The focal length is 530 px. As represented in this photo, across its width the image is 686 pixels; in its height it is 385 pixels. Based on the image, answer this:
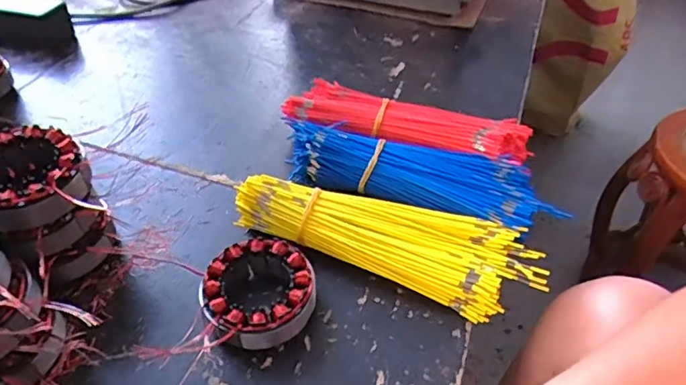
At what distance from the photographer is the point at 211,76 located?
0.718 meters

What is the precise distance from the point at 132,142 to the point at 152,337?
0.249m

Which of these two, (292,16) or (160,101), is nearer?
(160,101)

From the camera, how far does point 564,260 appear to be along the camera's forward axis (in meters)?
1.304

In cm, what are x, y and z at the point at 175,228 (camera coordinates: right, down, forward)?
(-15.8, 3.4, 50.0)

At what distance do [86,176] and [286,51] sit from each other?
41.2 centimetres

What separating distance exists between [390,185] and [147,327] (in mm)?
244

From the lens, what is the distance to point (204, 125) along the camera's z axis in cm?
62.0

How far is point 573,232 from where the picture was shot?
1240 millimetres

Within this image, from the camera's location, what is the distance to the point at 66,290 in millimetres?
449

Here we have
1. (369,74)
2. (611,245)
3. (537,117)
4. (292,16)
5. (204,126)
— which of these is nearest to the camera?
(204,126)

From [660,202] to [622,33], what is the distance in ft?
1.612

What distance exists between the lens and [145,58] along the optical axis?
722 millimetres

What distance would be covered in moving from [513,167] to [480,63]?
275 mm

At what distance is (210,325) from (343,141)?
22.4 centimetres

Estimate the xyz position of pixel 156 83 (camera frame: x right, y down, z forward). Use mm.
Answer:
(-241, -140, 684)

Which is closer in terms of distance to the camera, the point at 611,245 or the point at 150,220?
the point at 150,220

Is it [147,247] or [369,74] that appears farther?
[369,74]

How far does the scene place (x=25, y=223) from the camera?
0.394 meters

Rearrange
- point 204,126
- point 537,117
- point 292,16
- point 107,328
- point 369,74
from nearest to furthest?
1. point 107,328
2. point 204,126
3. point 369,74
4. point 292,16
5. point 537,117

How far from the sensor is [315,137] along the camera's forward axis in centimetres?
52.7

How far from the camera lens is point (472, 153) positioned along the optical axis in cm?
53.2

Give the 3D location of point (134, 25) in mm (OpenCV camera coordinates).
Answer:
(-313, -250, 797)
